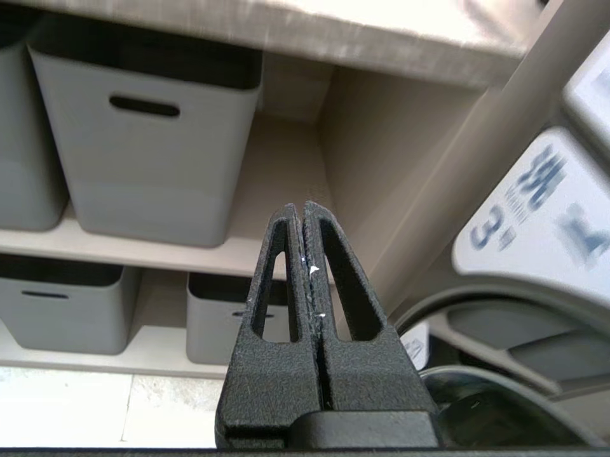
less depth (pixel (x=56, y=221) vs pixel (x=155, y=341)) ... Pixel (x=56, y=221).
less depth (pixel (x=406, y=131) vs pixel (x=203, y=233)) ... Pixel (x=406, y=131).
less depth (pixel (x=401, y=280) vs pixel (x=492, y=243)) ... Pixel (x=492, y=243).
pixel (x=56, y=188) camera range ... 22.6 inches.
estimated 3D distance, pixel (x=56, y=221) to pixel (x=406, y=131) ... 21.1 inches.
